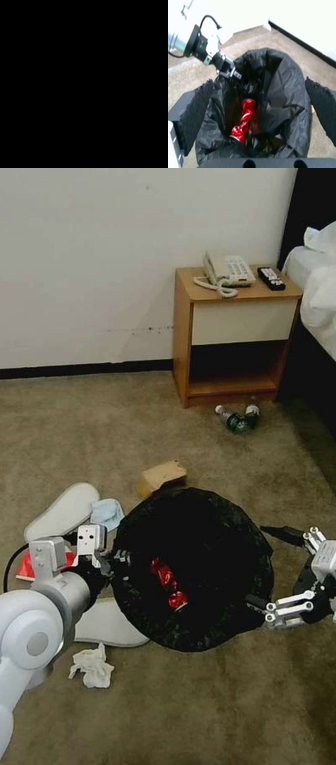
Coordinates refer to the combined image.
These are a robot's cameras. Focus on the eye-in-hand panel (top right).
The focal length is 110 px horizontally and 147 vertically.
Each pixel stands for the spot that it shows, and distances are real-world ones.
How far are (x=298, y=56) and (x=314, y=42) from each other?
23.7cm

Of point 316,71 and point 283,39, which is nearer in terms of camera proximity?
point 316,71

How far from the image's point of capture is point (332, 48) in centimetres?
115.9

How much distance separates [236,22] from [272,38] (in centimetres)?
46.4

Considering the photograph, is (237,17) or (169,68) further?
(237,17)

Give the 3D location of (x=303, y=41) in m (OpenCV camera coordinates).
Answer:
(0.616, -0.375, 1.344)

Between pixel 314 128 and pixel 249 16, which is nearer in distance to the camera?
pixel 314 128

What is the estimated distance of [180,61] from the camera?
89.8cm

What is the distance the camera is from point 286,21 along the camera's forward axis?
4.719 ft

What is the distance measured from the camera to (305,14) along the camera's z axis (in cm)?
126.3

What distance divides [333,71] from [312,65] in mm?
206

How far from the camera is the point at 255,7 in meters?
1.356

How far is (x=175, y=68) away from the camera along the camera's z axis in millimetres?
852

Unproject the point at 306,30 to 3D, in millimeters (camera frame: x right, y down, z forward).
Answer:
(621, -460, 1290)

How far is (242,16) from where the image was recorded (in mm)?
1277

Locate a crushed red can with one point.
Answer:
(243, 124)

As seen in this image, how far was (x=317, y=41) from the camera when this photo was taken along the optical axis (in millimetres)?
1240

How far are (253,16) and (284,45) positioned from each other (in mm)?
462
